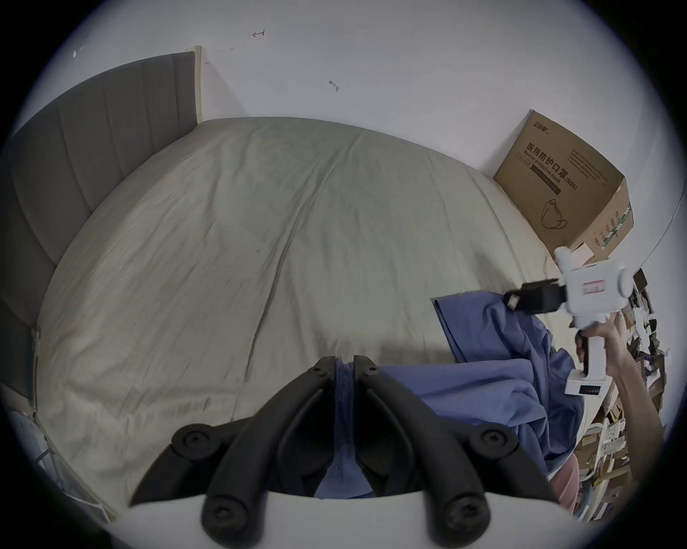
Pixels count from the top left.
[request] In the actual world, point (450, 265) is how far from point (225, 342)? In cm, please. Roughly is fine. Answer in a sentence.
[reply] The real-world distance between point (450, 265) and point (225, 342) is approximately 33 cm.
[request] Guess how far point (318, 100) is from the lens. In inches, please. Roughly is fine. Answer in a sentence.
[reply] Point (318, 100) appears at a camera distance of 24 in.
